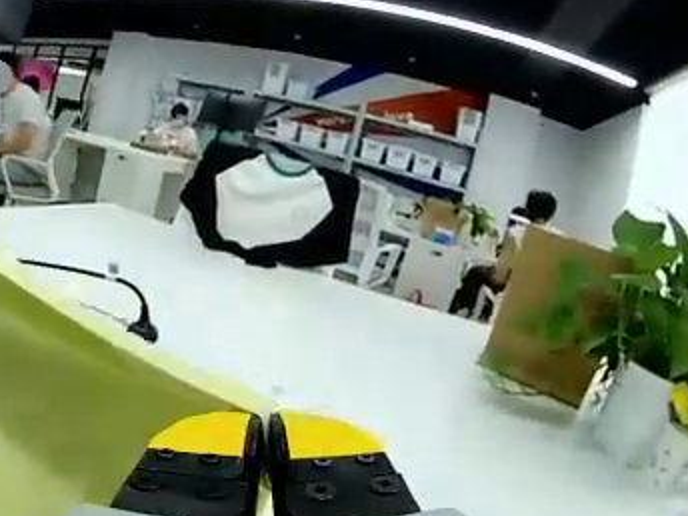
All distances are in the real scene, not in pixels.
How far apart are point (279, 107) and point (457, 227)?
287.2cm

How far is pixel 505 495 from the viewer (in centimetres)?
34.8

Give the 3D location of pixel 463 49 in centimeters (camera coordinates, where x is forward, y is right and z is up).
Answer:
(412.6, 139.9, 223.2)

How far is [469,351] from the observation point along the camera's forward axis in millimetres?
753

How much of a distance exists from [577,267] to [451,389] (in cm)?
26.4

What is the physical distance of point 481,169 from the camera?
4.71 meters

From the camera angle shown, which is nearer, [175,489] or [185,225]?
[175,489]

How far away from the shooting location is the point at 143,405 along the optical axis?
0.422 feet

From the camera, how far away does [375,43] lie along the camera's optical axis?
14.822 ft

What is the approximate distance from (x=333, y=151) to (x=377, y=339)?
14.185 ft

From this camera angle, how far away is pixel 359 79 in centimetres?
468.2

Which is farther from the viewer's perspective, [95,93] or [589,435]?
[95,93]

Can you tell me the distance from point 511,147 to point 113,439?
5188mm

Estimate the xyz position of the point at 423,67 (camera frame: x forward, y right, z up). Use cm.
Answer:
(463.7, 101.8, 223.7)

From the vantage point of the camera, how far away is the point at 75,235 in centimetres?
70.0

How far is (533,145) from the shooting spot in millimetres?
4654

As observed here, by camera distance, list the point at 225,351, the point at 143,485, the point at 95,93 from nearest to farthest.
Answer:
the point at 143,485
the point at 225,351
the point at 95,93
